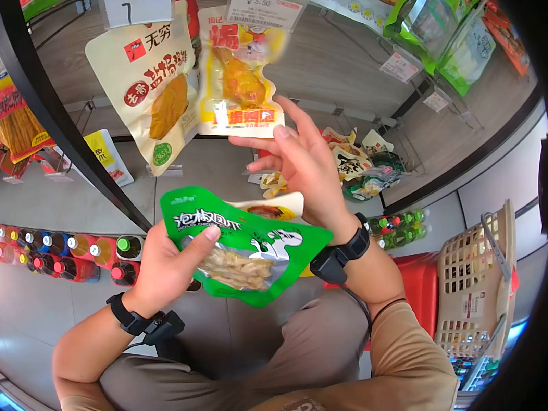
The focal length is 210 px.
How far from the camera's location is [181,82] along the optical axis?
0.207 m

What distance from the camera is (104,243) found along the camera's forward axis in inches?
17.33

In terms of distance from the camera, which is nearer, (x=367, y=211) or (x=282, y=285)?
(x=282, y=285)

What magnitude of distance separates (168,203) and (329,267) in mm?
214

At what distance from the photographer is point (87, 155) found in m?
0.154

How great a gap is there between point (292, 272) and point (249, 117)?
214 millimetres

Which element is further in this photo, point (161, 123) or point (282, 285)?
point (282, 285)

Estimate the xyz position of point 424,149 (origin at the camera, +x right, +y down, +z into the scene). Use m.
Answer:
(0.585, -0.186, 0.624)

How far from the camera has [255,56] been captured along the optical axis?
222 mm

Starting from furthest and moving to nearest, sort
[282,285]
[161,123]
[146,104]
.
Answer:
1. [282,285]
2. [161,123]
3. [146,104]

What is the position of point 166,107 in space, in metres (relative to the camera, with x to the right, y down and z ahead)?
(-0.122, -0.114, 0.202)

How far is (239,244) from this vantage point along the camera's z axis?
0.834ft

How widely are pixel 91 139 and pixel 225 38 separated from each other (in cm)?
37.0

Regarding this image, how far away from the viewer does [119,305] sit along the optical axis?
0.185 m

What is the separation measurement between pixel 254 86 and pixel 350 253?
0.257 metres

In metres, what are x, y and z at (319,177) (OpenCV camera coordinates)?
(0.050, -0.029, 0.223)

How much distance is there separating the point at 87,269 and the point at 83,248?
0.066m

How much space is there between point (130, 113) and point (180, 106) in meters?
0.081

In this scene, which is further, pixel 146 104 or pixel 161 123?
pixel 161 123

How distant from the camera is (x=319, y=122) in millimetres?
556

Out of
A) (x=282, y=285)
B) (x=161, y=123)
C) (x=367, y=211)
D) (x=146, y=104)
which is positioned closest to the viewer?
(x=146, y=104)

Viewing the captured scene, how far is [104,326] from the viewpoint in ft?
0.554

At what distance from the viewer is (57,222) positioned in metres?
0.388
